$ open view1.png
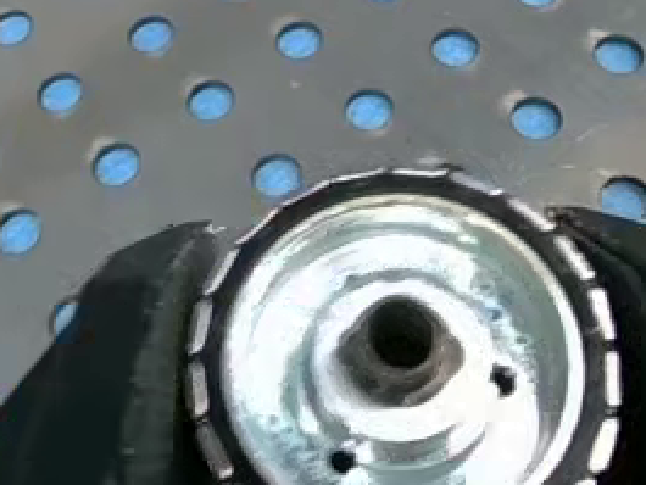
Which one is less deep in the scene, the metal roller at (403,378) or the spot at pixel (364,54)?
The metal roller at (403,378) sits closer.
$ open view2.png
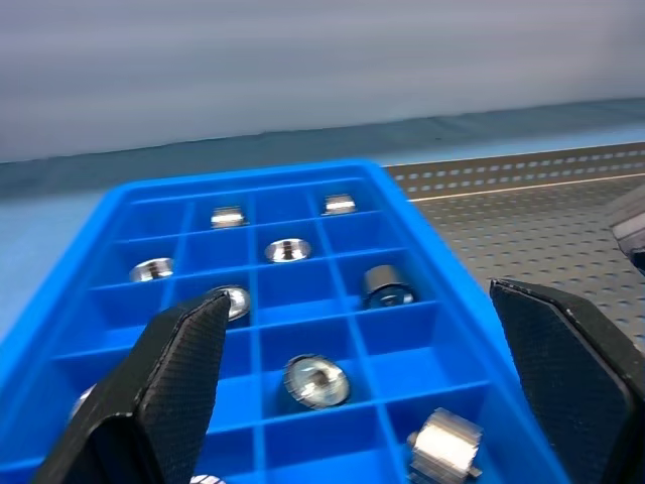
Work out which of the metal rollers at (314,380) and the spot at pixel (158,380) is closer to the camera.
Should be the spot at pixel (158,380).
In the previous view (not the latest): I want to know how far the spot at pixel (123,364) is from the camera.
8.0 cm, roughly.
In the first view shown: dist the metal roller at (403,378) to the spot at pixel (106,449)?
2.7 cm
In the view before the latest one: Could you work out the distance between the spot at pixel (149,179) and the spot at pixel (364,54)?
Looks like 3.7 cm.
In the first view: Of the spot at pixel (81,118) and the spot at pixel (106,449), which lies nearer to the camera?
The spot at pixel (106,449) sits closer.
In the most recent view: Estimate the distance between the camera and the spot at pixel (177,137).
About 58.9 cm.
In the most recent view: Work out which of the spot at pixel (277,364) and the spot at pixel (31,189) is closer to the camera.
The spot at pixel (277,364) is closest.
